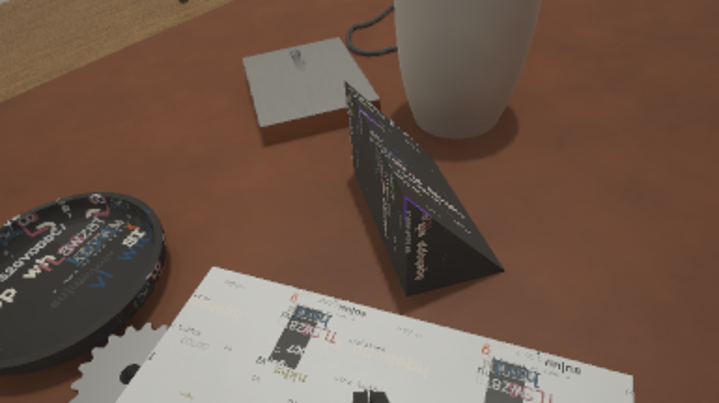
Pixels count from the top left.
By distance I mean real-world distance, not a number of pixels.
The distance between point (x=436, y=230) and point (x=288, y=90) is 22 cm.
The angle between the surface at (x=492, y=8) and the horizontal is 90 deg.
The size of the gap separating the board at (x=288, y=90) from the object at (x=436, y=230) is 6 cm.
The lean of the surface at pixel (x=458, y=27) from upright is 1 deg.
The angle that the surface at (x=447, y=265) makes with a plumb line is 0 deg.
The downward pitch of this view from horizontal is 42 deg.
